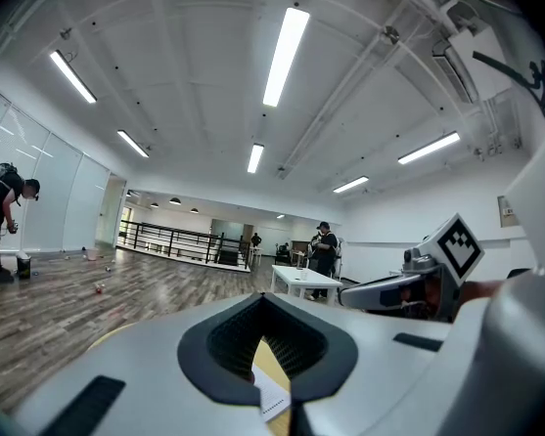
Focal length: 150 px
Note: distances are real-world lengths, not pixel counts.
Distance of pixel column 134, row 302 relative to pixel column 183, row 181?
3993 millimeters
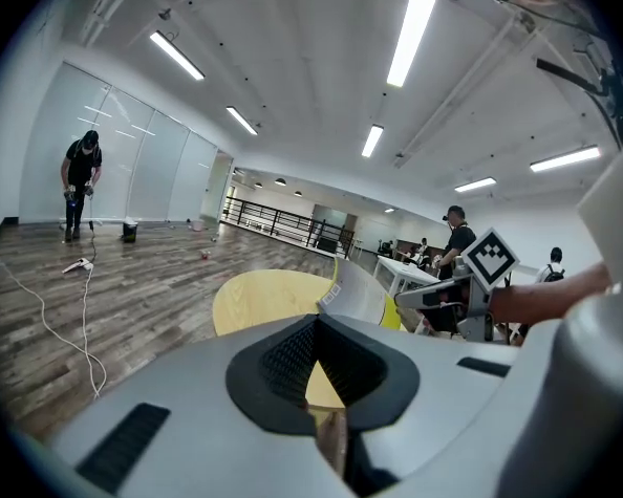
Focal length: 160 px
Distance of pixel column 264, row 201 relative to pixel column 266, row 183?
726 millimeters
